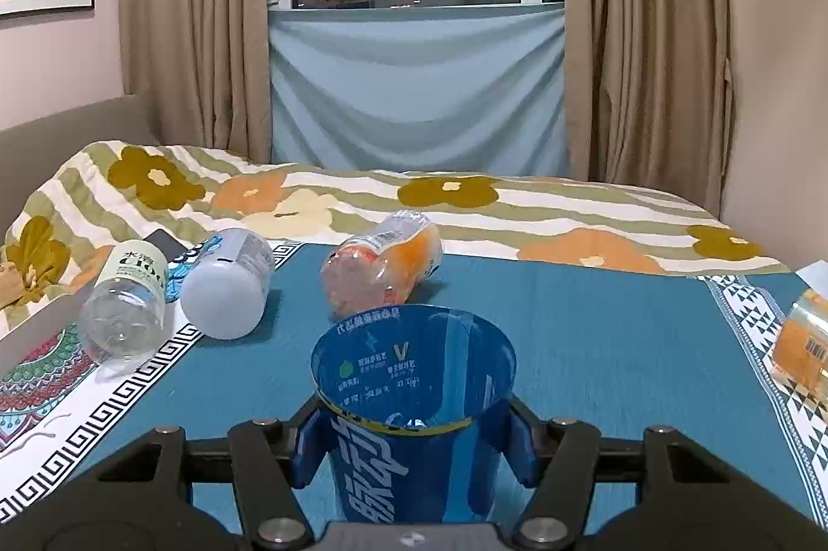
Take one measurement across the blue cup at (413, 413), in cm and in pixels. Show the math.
True size ≈ 4.6 cm
Edges: (328, 413), (510, 413)
Size in the image = 510 - 328 = 182 px
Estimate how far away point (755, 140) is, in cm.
95.0
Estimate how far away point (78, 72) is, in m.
1.138
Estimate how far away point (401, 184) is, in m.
1.186
